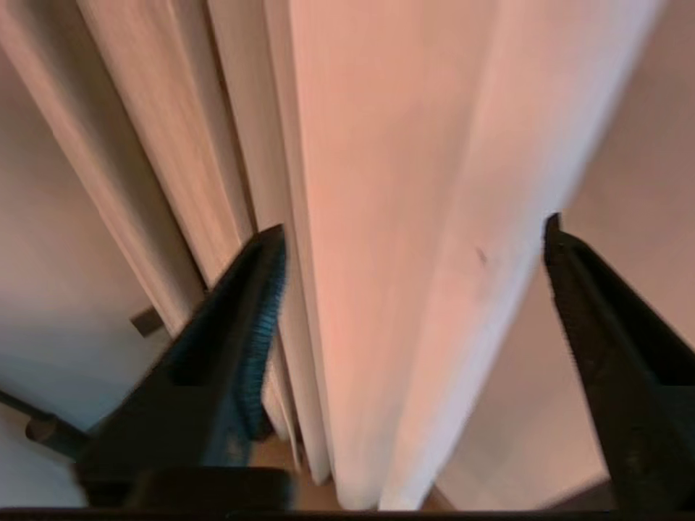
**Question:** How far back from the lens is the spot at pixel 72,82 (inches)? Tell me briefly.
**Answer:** The spot at pixel 72,82 has a depth from the camera of 15.9 inches.

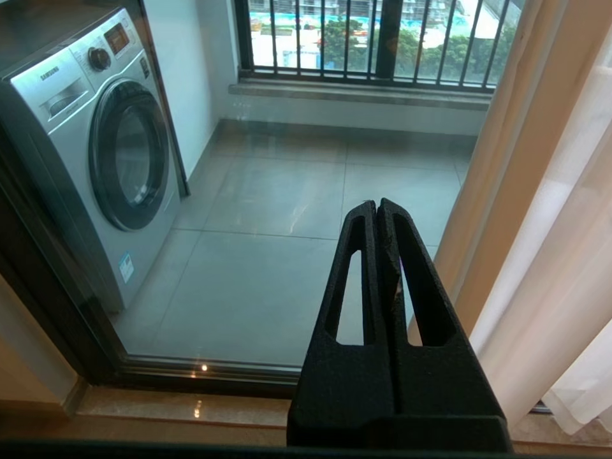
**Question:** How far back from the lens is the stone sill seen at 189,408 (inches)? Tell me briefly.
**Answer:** The stone sill seen at 189,408 has a depth from the camera of 42.4 inches.

